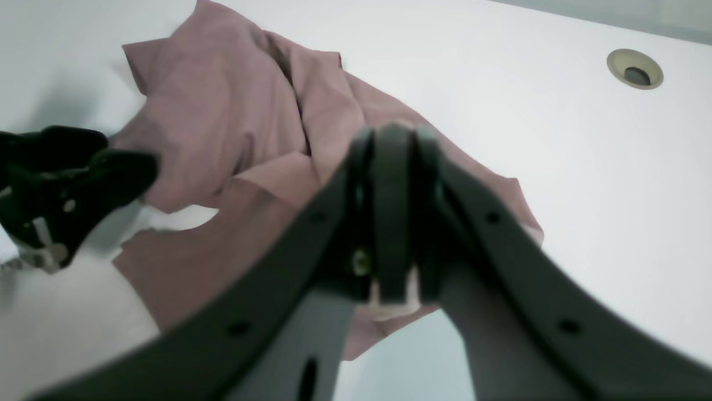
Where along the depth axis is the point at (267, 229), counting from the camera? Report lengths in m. approximately 0.335 m
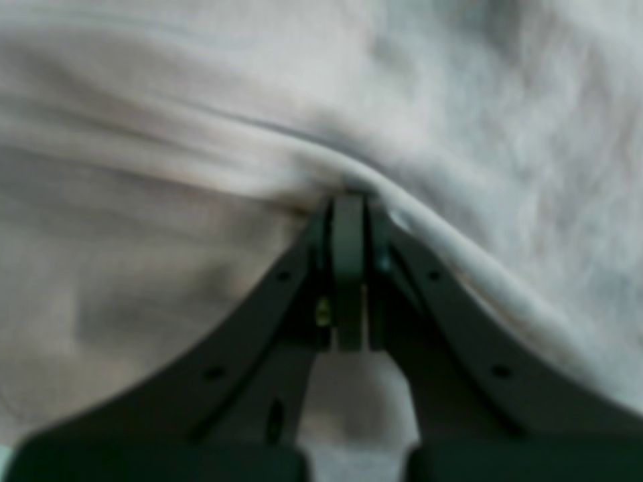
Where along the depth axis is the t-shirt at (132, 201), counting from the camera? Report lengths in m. approximately 0.123 m
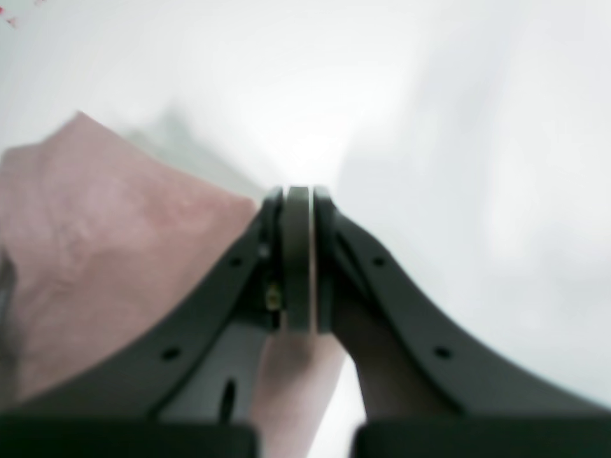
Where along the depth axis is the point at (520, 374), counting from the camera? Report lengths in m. approximately 0.054 m
